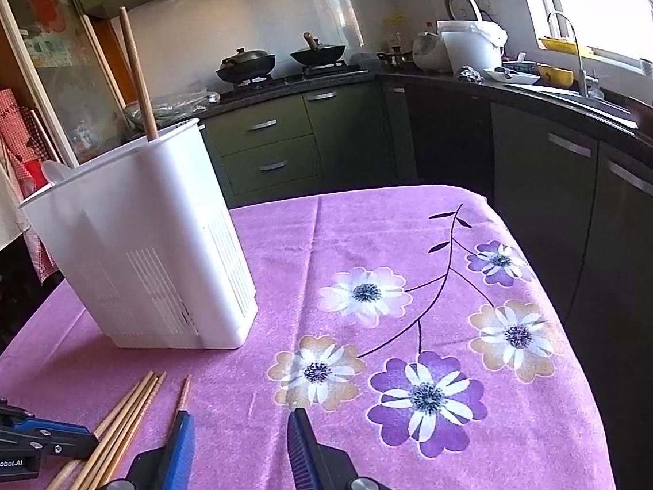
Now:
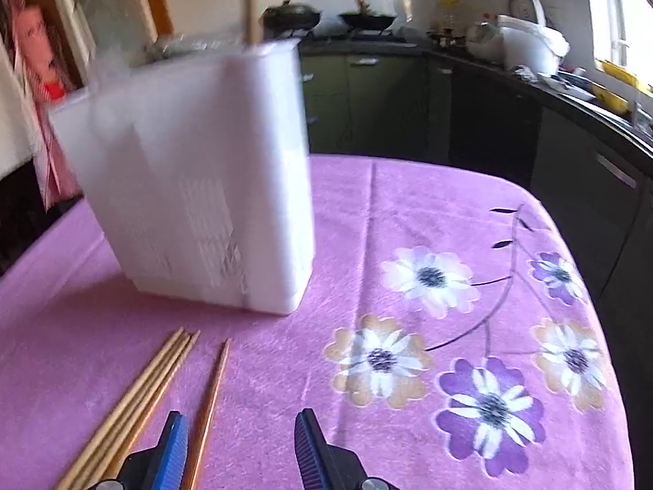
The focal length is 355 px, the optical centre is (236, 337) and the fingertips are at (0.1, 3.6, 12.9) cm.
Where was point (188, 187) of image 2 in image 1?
[134, 257]
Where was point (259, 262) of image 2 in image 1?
[201, 309]
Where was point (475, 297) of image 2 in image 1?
[408, 301]
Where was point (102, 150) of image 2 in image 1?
[65, 234]
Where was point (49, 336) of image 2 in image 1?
[46, 393]
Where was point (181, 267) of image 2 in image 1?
[146, 322]
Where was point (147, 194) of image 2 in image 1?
[105, 265]
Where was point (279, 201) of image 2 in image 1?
[203, 259]
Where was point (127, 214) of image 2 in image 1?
[95, 284]
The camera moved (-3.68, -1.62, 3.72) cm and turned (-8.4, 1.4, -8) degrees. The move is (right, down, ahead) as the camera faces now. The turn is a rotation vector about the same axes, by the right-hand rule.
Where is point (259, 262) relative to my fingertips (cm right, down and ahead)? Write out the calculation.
Match in image 1: (201, 309)
Lens distortion: small
Corrected for the turn = (201, 309) rotated by (8.4, -1.4, 8) degrees = (199, 250)
Shift in x = 199 − 259 = -60 px
Pixels from centre = 199 − 236 = -37 px
Depth = (focal length × move right − pixels from centre × move ahead) / shift = (355 × (-3.68) − (-37) × 3.72) / (-60) = (-1306.4 − (-137.64)) / (-60) = -1168.76 / (-60) = 19.5 cm
Right of the camera = (x − centre x) × depth / focal length = (259 − 236) × 19.5 / 355 = 1.3 cm
Down from the camera = (y − centre y) × depth / focal length = (262 − 337) × 19.5 / 355 = -4.1 cm
Offset = (right, down, depth) − fingertips = (1.3, -4.1, 19.5) − (0.1, 3.6, 12.9) = (1.2, -7.7, 6.6) cm
Between the fingers? no
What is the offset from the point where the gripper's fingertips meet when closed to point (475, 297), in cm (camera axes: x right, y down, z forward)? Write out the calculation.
Match in image 1: (408, 301)
Lens distortion: too large to triangulate
Depth ≈ 20.1 cm
Right of the camera ≈ 16.3 cm
Down from the camera ≈ -2.7 cm
Offset = (right, down, depth) − fingertips = (16.3, -2.7, 20.1) − (0.1, 3.6, 12.9) = (16.2, -6.3, 7.2) cm
Between the fingers? no
